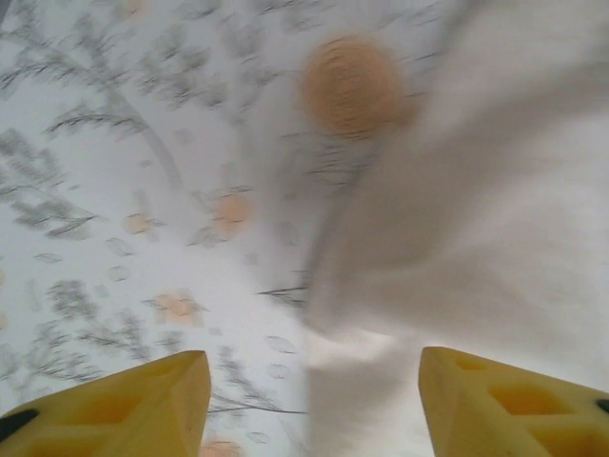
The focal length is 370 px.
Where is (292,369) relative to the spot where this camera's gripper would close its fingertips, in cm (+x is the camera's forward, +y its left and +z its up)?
(5.7, 0.8, -2.3)

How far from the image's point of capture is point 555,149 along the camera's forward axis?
0.136m

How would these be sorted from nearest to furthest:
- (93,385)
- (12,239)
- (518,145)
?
(93,385)
(518,145)
(12,239)

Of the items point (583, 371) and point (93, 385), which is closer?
point (93, 385)

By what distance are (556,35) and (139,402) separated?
17.2 cm

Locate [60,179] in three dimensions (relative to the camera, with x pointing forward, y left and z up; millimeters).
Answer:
(158, 106, 21)

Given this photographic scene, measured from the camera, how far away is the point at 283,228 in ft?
0.487

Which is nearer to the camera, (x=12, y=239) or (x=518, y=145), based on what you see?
(x=518, y=145)

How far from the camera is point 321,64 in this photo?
14.3cm

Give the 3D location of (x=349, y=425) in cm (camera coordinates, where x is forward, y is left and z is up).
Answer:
(14.9, -1.7, -7.9)

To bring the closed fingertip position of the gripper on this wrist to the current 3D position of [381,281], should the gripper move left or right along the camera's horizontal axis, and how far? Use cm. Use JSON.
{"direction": "right", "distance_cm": 2.7}

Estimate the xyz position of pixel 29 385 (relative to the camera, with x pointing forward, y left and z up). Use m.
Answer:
(0.165, 0.125, -0.070)

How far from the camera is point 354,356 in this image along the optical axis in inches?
5.80

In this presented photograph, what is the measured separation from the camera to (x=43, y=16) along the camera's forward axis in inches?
6.08

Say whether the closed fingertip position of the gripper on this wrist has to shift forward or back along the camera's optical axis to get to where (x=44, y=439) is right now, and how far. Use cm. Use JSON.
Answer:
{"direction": "back", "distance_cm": 3.6}

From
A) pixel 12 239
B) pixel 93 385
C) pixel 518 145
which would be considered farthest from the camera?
pixel 12 239

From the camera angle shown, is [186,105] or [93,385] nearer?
[93,385]

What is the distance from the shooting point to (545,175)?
13.6 cm

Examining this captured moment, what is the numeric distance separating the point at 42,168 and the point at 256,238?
0.099 metres

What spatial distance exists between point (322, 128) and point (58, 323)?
14.2 cm

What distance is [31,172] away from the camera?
0.521 feet

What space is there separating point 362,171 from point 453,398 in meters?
0.090

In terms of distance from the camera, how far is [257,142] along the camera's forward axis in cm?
14.8

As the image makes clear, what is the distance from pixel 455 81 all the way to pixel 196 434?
0.142 metres

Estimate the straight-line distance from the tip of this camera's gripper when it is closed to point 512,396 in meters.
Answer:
0.044

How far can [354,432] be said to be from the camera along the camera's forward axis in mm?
149

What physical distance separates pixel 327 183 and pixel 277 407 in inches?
3.72
